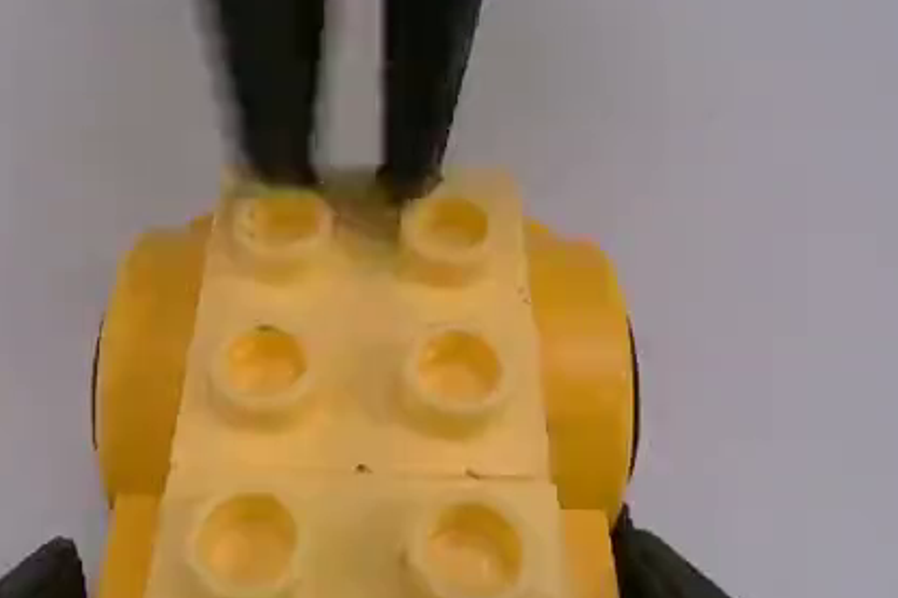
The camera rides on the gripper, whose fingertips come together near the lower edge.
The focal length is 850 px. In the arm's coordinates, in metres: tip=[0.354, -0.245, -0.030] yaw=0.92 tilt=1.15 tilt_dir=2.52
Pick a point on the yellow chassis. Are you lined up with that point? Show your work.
Yellow chassis: pixel (357, 495)
Going straight down, the gripper lands at: (346, 581)
Error right in the image ≈ 0.004 m
Error up in the image ≈ -0.006 m, ignoring height (the point only appears above the landing spot because of the viewpoint)
Image right, in the arm's axes = (cos(yaw), sin(yaw)) = (cos(0.92), sin(0.92)) = (0.606, 0.796)
Image up, in the arm's axes = (-sin(yaw), cos(yaw)) = (-0.796, 0.606)
Move = error right · image right + error up · image up = 0.004 · (0.606, 0.796) + (-0.006) · (-0.796, 0.606) = (0.007, 0.000) m
Goal = tip + move = (0.354, -0.245) + (0.007, 0.000) = (0.361, -0.245) m
Length of the move = √(0.007² + 0.000²) = 0.007 m
Lined up (within 0.02 m)? 0.007 < 0.02, so yes
